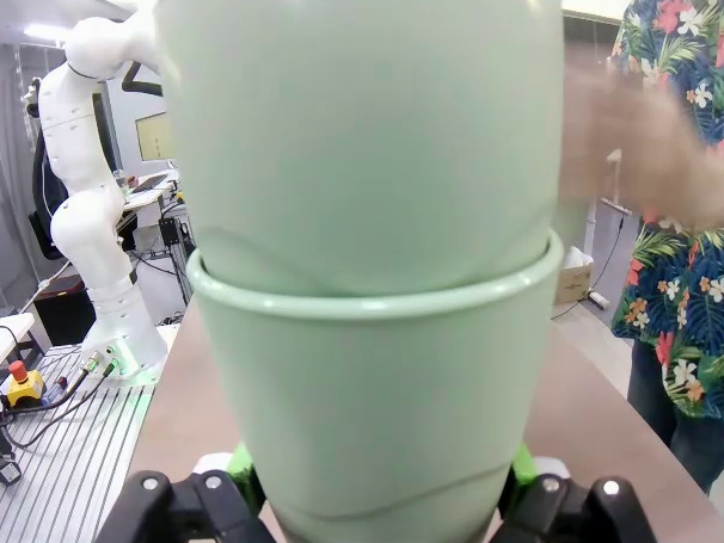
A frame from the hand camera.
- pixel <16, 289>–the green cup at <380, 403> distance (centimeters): 468
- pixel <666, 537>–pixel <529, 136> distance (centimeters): 42
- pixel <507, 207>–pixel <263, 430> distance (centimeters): 6
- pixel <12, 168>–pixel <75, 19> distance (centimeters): 193
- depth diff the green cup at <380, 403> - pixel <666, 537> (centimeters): -20
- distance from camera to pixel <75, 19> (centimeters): 360
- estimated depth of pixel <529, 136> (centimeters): 6
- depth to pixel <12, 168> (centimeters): 334
